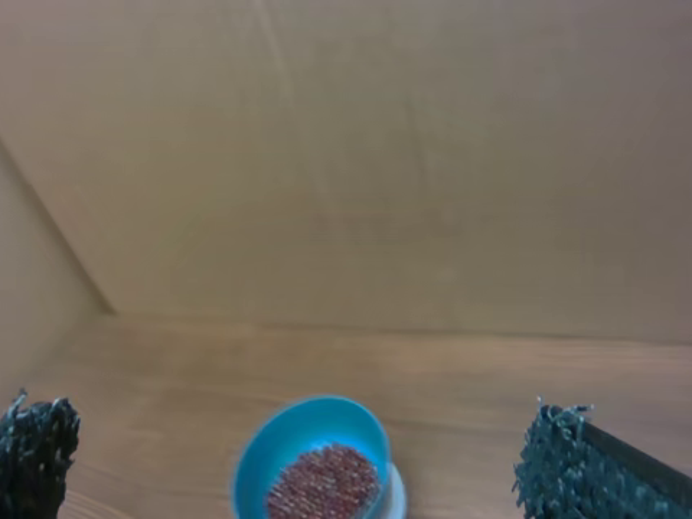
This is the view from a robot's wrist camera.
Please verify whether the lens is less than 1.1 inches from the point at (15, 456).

No

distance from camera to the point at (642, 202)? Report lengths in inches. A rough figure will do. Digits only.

20

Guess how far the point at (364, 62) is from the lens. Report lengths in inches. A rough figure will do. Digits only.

20

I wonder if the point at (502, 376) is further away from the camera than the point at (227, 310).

No

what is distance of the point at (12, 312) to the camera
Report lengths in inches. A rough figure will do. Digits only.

37

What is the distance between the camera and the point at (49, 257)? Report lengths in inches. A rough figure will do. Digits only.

40

